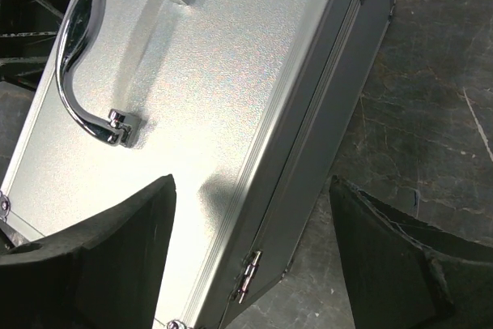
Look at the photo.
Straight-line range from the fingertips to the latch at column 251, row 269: 0.059 m.
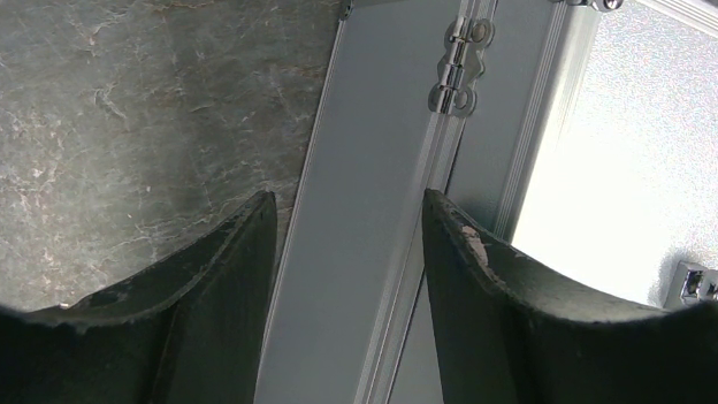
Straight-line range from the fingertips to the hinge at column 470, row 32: 0.064 m.
